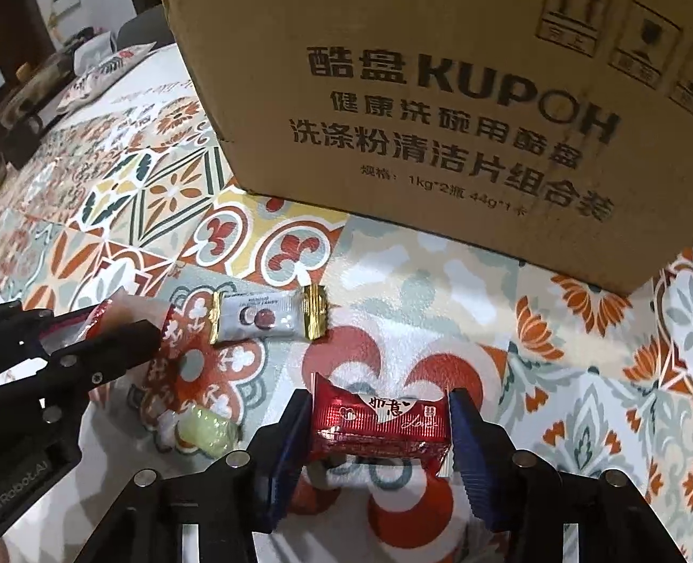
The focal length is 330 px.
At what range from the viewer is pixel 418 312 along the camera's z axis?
14.1 cm

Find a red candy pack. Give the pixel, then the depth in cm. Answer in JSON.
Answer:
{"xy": [381, 418], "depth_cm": 10.0}

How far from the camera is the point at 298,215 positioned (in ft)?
0.581

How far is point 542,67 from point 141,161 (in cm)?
30.2

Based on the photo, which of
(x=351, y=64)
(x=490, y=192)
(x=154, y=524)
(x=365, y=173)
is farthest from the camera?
(x=365, y=173)

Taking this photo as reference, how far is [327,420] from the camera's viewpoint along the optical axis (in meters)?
0.101

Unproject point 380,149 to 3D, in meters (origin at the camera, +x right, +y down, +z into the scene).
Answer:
(0.012, -0.052, 0.122)

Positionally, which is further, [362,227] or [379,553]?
[362,227]

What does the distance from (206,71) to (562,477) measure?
186 mm

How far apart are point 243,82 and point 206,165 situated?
0.397ft

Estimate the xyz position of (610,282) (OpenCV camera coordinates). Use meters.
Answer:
(0.129, -0.002, 0.124)

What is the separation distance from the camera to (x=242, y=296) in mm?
145

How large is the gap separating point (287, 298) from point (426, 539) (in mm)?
114

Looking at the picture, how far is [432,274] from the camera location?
0.149 m

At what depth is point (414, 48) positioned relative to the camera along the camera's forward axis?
7.9 cm

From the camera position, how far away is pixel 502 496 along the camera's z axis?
0.058 metres

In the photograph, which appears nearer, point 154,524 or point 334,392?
point 154,524

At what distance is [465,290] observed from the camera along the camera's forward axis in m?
0.143

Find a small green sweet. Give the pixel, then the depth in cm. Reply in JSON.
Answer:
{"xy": [210, 428], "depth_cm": 11.5}
